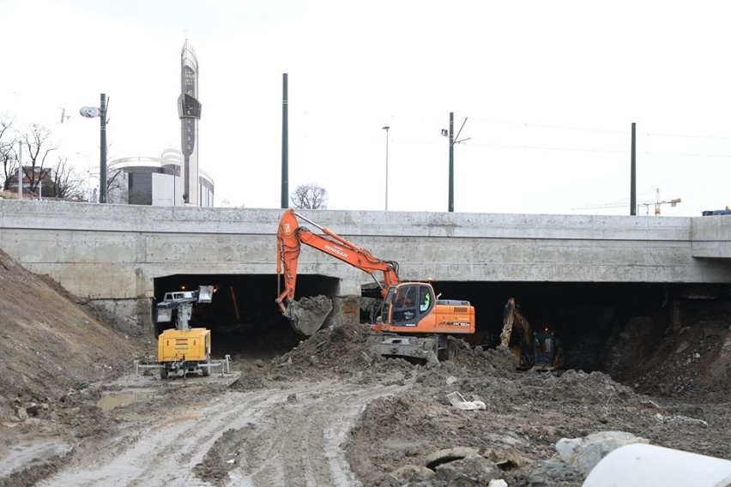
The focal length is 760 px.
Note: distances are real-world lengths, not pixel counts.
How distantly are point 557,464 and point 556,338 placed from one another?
2067 cm

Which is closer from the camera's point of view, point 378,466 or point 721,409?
point 378,466

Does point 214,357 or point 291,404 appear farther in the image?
point 214,357

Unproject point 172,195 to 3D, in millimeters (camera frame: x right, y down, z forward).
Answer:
(-11253, -2770, 44031)

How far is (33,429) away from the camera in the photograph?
455 inches

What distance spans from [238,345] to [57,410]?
15.1 m

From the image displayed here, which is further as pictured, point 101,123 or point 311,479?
point 101,123

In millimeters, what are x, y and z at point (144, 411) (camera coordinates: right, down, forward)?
(-3853, 2926, 13203)

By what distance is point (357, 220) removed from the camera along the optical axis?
26.2 meters

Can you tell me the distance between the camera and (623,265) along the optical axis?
91.1 ft

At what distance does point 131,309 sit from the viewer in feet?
79.1

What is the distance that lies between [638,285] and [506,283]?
17.1 feet

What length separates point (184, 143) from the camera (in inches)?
1615

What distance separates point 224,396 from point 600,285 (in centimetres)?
2062

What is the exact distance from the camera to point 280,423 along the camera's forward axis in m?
12.1

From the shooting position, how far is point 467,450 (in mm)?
9195

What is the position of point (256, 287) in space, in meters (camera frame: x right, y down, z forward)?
(-4.52, 1.83, 31.30)

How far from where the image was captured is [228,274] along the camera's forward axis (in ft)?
83.5

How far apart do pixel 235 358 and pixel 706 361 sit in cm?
1550

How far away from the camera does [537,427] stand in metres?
12.2

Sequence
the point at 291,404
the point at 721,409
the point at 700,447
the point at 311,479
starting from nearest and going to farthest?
1. the point at 311,479
2. the point at 700,447
3. the point at 291,404
4. the point at 721,409

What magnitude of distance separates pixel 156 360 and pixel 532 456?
1240cm

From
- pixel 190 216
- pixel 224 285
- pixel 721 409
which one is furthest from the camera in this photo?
pixel 224 285
